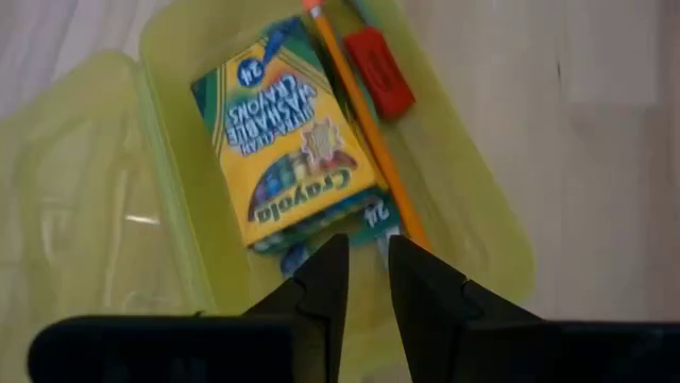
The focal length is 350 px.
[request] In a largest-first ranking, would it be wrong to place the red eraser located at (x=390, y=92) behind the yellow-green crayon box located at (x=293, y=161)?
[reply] no
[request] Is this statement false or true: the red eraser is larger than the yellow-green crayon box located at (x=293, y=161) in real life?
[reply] false
